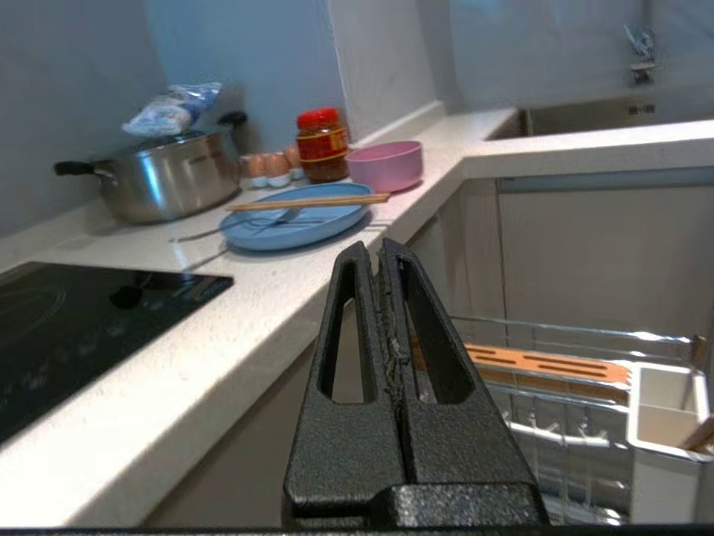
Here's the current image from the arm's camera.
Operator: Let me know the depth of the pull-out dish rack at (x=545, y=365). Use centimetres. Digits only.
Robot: 72.3
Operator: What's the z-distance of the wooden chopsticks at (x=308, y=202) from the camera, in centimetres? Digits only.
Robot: 59.6
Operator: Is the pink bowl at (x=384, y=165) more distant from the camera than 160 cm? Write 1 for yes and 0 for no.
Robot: 0
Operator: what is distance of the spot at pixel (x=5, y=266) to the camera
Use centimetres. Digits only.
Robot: 68.9
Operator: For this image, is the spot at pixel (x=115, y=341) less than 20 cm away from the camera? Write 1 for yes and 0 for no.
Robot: 0
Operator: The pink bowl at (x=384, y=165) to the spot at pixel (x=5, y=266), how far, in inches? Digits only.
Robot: 22.7
